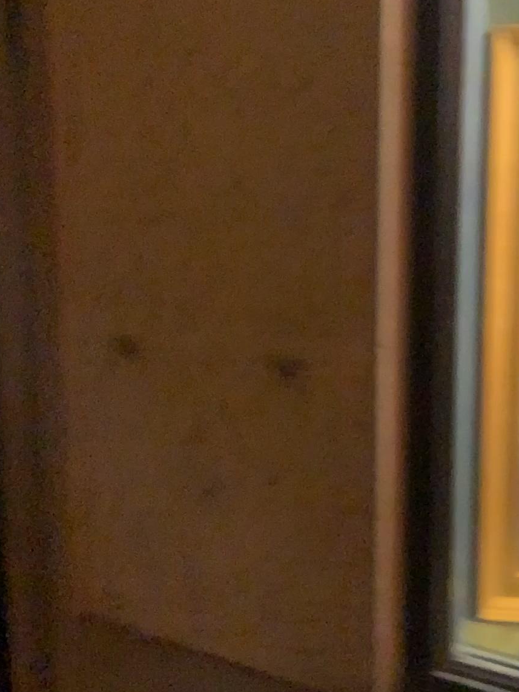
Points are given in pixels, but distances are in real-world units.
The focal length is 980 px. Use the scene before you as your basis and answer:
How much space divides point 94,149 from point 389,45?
1.62 ft

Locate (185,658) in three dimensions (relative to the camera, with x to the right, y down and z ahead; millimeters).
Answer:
(-113, 477, 1531)

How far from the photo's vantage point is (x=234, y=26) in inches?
50.1

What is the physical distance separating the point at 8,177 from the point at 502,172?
0.77m

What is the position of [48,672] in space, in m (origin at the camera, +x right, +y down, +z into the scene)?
(-0.35, 0.55, 1.69)

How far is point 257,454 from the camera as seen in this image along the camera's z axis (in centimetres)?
138

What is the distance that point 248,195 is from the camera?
1.31 m

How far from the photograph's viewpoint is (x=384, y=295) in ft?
4.03

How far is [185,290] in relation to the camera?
4.58 feet

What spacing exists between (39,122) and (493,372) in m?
0.79

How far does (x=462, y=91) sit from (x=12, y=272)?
2.52 ft

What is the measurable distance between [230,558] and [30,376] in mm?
443

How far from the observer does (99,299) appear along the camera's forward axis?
4.90 feet

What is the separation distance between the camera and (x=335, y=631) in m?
1.37

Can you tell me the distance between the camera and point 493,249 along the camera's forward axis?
1481mm

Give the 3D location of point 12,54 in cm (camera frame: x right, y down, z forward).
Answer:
(-38, -44, 148)

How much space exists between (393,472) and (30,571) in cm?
70

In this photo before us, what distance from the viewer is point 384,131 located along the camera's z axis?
3.88ft
